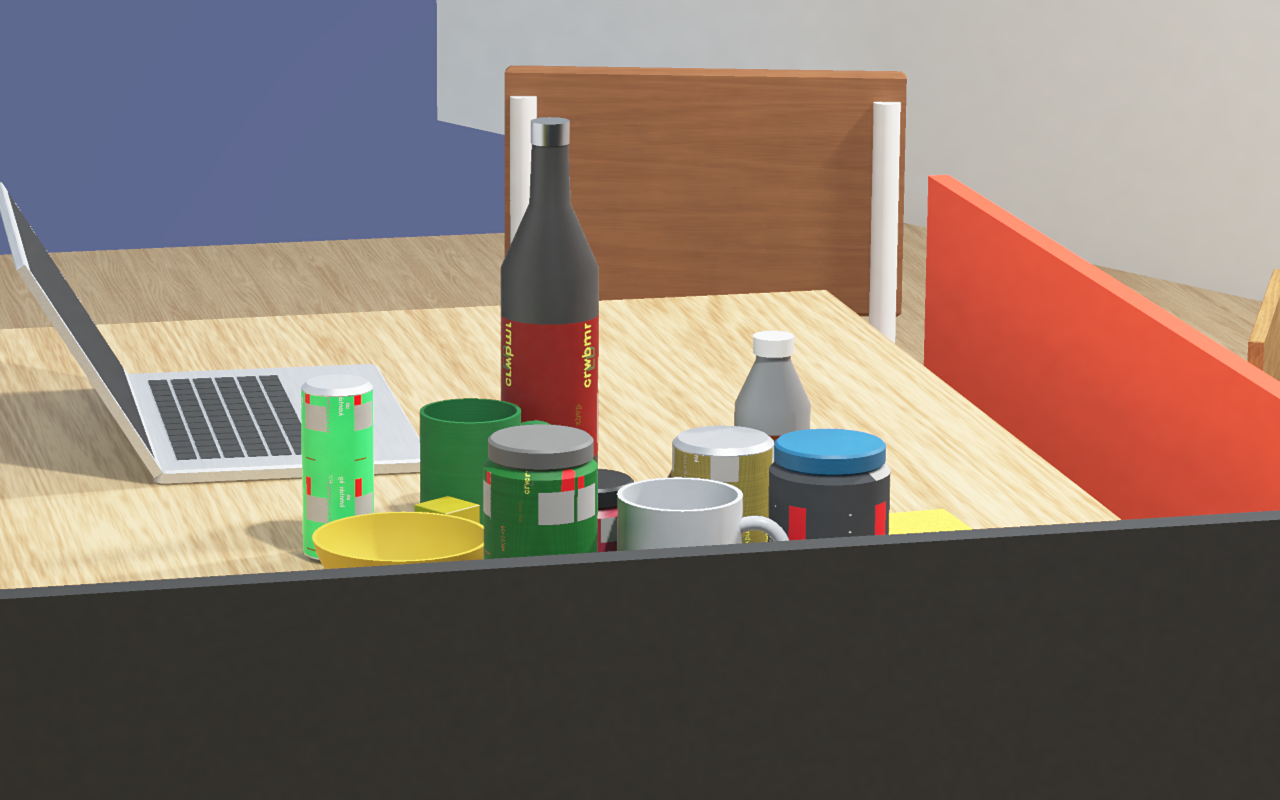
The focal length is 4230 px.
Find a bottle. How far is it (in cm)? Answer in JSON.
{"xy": [550, 298], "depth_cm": 322.3}
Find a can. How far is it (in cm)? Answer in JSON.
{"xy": [335, 452], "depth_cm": 310.1}
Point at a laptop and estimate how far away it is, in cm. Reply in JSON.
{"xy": [201, 405], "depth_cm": 353.5}
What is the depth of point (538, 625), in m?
2.51
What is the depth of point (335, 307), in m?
7.10
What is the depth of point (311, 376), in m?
3.63
